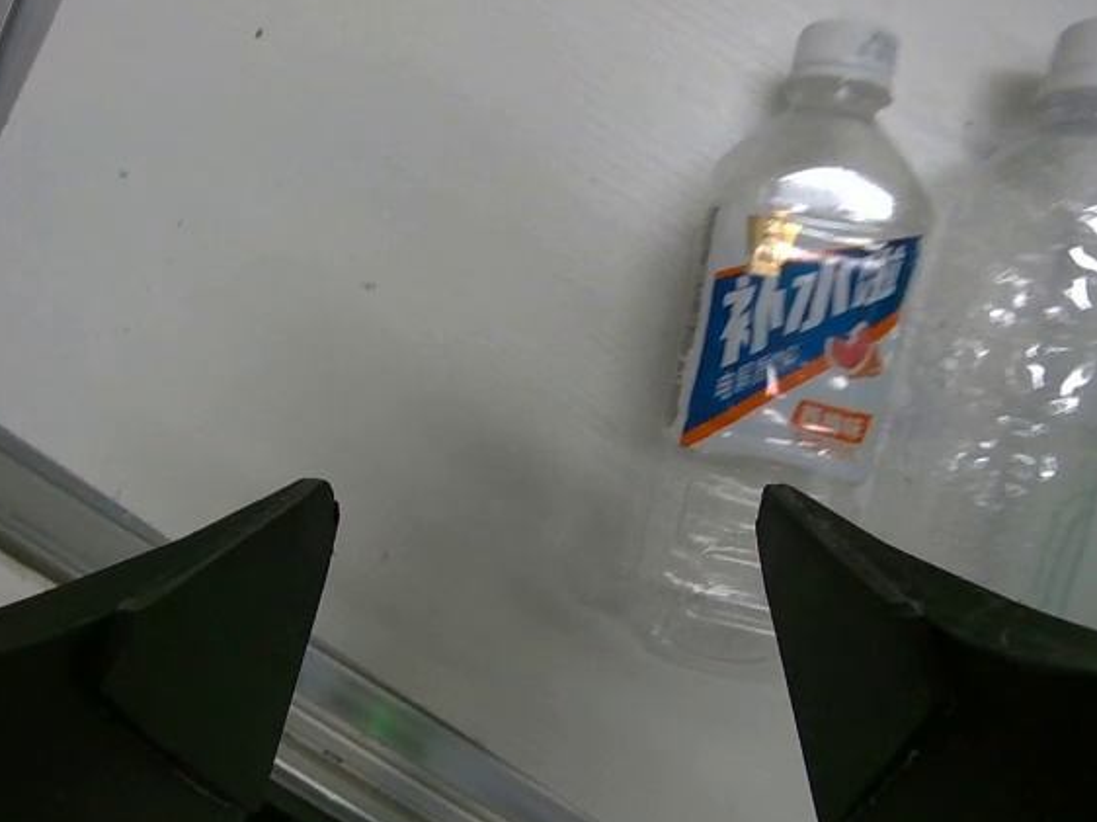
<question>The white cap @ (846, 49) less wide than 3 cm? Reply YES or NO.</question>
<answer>YES</answer>
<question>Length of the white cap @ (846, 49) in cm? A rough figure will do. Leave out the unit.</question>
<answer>3</answer>
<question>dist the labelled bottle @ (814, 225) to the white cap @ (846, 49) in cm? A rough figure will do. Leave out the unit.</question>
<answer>5</answer>
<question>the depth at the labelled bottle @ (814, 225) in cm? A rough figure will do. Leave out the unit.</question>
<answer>21</answer>
